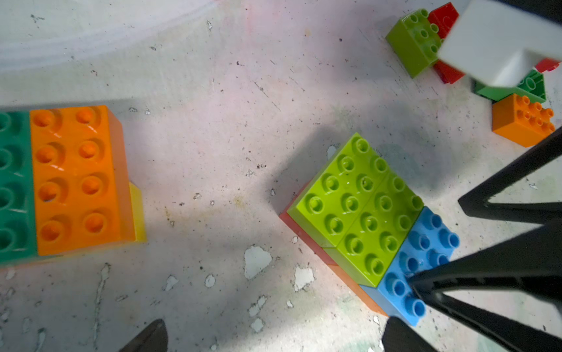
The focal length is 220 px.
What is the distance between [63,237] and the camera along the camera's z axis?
0.090 meters

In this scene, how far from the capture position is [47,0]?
0.157 metres

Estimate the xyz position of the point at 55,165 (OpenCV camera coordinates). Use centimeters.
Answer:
(-10.0, -0.4, 9.6)

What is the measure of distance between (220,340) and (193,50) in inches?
7.48

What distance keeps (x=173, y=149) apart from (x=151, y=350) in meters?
0.111

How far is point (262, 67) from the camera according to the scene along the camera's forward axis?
186mm

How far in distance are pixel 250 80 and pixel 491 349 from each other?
27.9 centimetres

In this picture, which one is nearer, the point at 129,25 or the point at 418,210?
the point at 418,210

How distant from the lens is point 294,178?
6.57 inches

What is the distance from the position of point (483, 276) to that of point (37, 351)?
0.714 ft

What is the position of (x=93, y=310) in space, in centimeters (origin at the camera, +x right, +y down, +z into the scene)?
(-10.6, 7.1, 11.7)

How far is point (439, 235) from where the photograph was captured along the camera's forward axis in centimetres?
13.9

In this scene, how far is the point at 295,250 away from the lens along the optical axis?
15.3cm

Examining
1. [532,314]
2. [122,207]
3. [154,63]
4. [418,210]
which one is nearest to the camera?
[122,207]

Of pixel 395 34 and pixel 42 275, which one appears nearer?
pixel 42 275

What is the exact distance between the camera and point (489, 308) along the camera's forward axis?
0.181 m

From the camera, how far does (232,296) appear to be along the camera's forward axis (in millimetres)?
136

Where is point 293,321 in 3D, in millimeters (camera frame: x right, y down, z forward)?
(8, 91, 141)

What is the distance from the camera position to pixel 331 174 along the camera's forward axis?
0.130m

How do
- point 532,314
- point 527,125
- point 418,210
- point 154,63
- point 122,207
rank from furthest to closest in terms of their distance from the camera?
point 527,125 > point 532,314 > point 154,63 > point 418,210 > point 122,207

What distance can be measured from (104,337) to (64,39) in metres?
0.180

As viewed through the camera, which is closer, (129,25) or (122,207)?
(122,207)

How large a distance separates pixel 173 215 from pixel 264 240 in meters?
0.061
